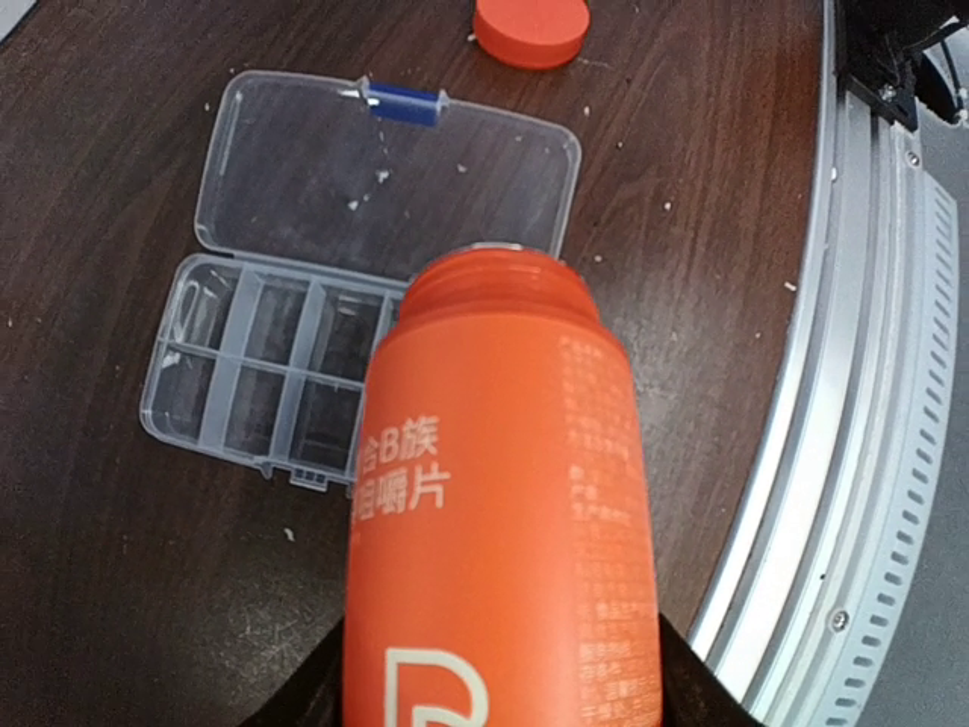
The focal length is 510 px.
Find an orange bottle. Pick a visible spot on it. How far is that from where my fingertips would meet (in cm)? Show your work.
Where the fingertips would meet: at (503, 643), depth ≈ 9.3 cm
Orange bottle: at (503, 586), depth ≈ 5.8 cm
Forward = object depth − fingertip depth = 5.8 − 9.3 = -3.5 cm
Right of the fingertips ≈ 0.0 cm
Down from the fingertips ≈ -2.8 cm
Straight-line distance = √(forward² + right² + down²) = √((-3.5)² + 0.0² + (-2.8)²) = 4.5 cm
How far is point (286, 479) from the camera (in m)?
0.163
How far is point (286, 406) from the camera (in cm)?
16.1
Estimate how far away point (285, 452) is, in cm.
16.2
